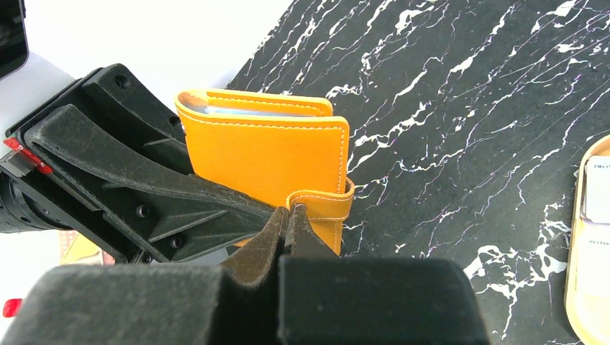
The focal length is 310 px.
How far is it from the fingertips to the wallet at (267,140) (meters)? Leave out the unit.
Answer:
0.037
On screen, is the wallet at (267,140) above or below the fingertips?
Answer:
above
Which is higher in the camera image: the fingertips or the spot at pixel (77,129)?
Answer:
the spot at pixel (77,129)
